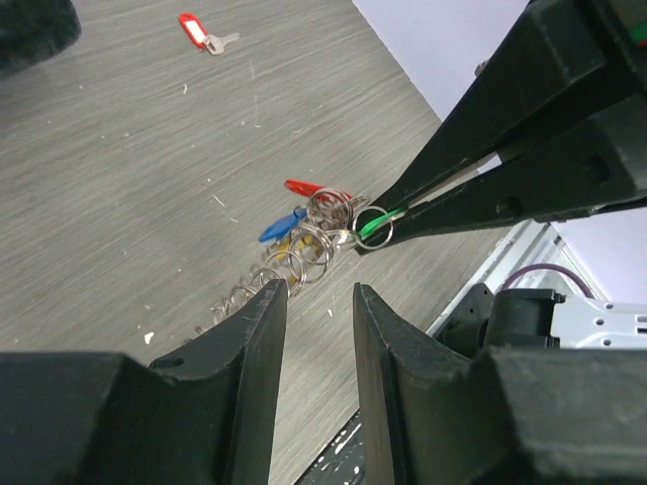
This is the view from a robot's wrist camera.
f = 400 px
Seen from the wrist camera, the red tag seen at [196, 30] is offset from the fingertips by 6 inches left.
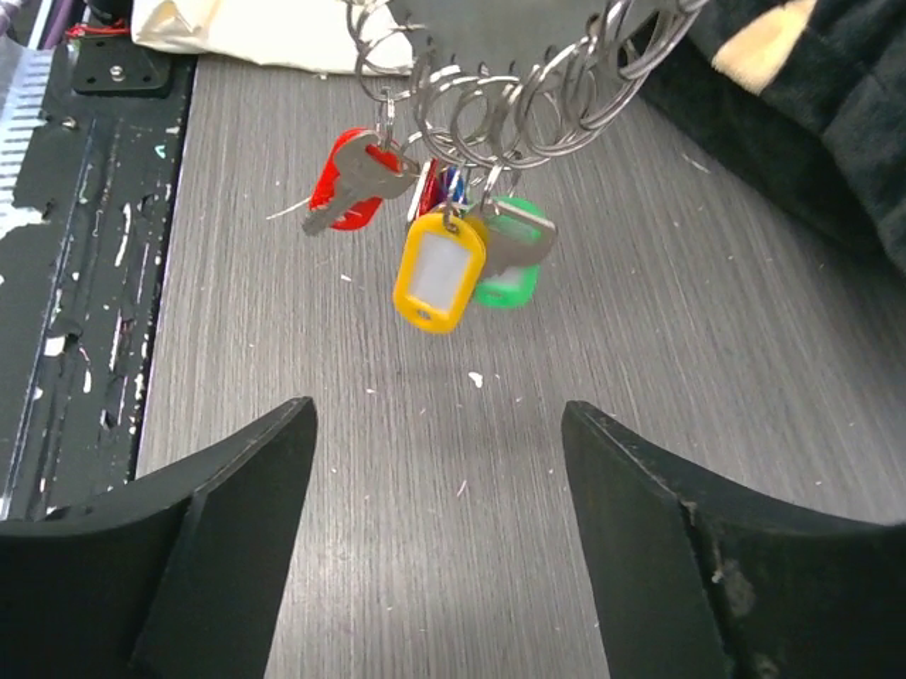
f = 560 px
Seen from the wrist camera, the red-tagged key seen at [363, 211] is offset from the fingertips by 1 inch left.
